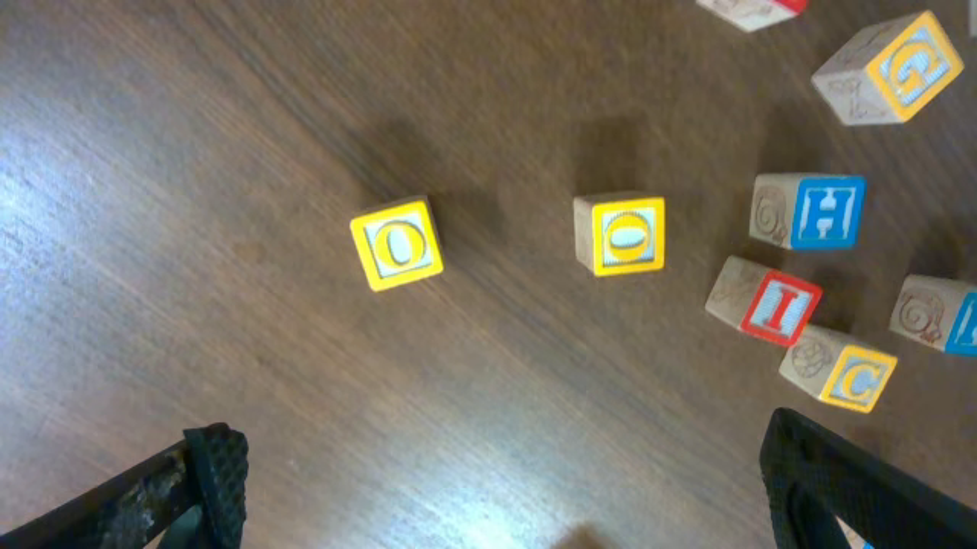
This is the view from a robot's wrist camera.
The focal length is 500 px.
Looking at this frame, should the TCP go left to align with the wooden cube at (896, 63)? Return a boolean. False
wrist camera: gripper needs up or down to point at the wooden cube at (896, 63)? Up
How far is the wooden cube at (896, 63) in front of your fingers, counting only the gripper's forward direction? About 5.5 inches
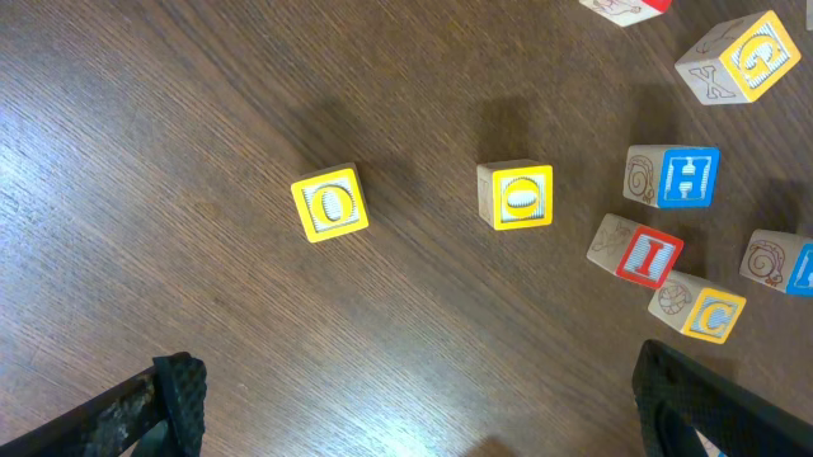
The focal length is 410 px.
Looking at this frame, should the TCP go left to align with the wooden cube at (743, 56)? Return a boolean. False
wrist camera: gripper needs up or down to point at the wooden cube at (743, 56)? Up
How far is the wooden cube at (743, 56) in front of your fingers, counting only the gripper's forward direction? About 5.5 inches
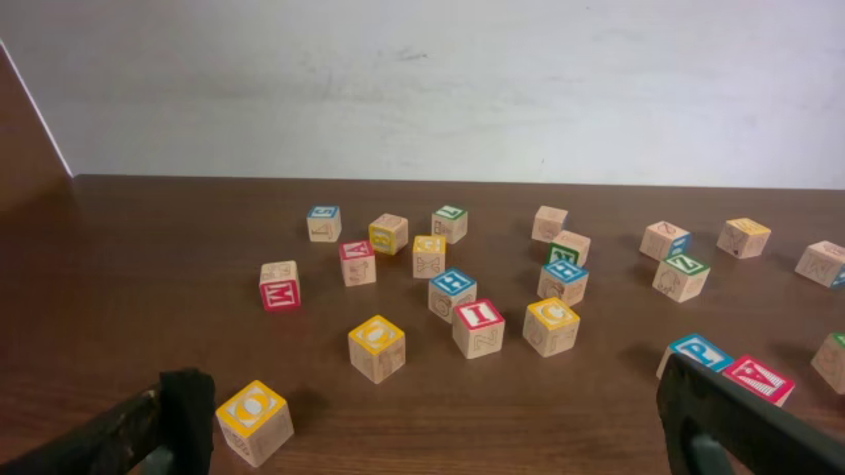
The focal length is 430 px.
Looking at this frame, should the TCP go left to align with the wooden cube at (254, 416)? Return a boolean. True
wrist camera: gripper needs up or down to point at the wooden cube at (254, 416)? Down
How far is the wooden cube at (254, 416) in front of your fingers, counting only the gripper's forward direction? About 4.2 inches
